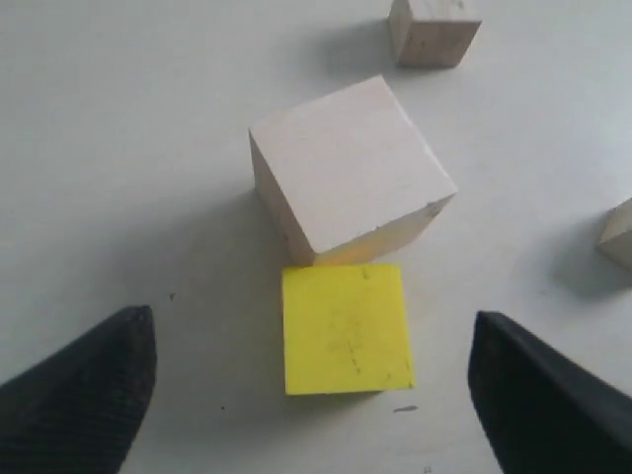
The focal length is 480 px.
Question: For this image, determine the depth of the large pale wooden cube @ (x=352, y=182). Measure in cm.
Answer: 24.0 cm

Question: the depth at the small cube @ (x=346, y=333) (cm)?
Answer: 22.9 cm

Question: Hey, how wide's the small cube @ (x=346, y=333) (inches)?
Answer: 2.3 in

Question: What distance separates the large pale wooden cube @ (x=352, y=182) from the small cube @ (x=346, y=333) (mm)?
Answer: 73 mm

